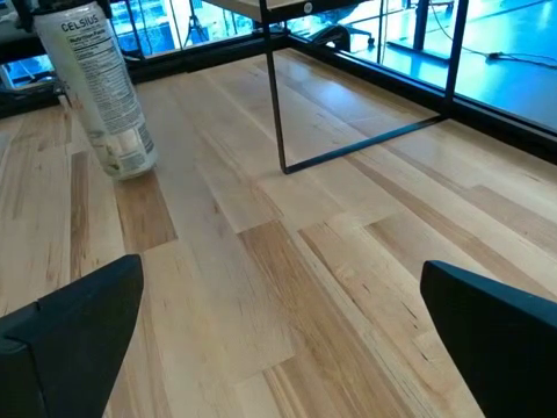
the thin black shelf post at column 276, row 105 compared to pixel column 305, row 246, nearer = pixel column 305, row 246
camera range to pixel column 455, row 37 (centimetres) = 37.6
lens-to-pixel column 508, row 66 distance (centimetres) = 277.7
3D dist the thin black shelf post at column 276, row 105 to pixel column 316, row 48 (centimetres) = 37.0
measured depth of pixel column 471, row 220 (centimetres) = 29.4
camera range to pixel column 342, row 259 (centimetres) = 27.3
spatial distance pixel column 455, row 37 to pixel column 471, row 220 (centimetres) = 19.6
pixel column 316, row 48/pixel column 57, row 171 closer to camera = pixel column 57, row 171
